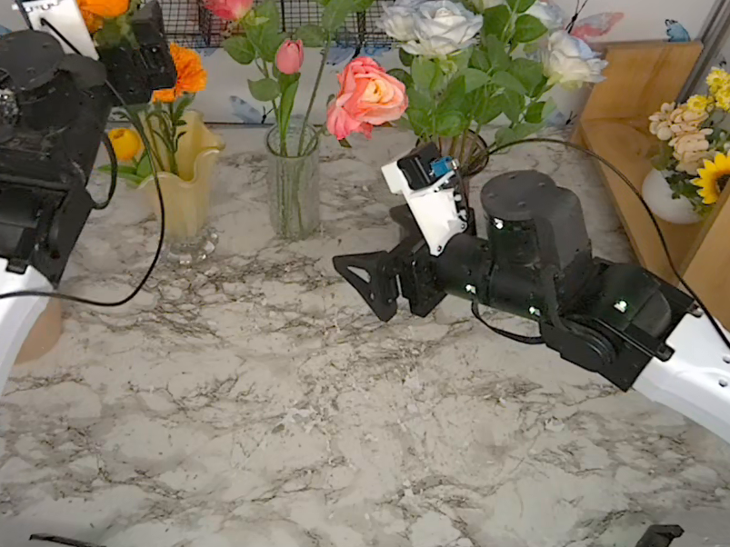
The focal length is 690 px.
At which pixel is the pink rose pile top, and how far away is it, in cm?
(367, 95), 66.6 cm
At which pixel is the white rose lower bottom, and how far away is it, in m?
(446, 92), 0.838 m
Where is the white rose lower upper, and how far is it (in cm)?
(400, 16), 81.3 cm
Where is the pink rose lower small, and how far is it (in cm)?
(288, 56), 87.3 cm
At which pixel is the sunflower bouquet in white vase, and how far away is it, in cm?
(685, 139), 88.5 cm
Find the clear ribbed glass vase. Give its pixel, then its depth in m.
(294, 153), 0.990 m
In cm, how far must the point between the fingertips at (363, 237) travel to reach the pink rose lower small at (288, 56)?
29.4
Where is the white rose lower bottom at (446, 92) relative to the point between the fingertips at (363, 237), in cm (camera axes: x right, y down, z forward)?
11.4, -16.8, 14.4
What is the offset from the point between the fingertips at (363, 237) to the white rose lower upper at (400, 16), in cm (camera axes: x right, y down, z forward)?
5.4, -25.4, 12.0
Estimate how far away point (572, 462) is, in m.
0.86
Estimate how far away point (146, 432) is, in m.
0.89
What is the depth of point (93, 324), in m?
0.99
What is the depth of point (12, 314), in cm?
44.7
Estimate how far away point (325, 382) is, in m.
0.93
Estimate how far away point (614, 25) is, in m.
1.11
